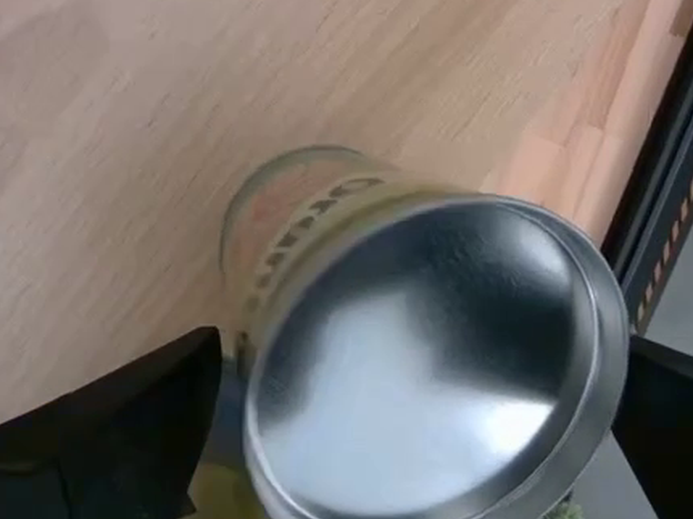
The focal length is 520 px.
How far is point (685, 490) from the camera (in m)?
0.081
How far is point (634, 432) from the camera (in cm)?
9.3
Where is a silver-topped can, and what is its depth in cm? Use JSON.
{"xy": [432, 368], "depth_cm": 9.6}
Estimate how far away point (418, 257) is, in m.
0.090
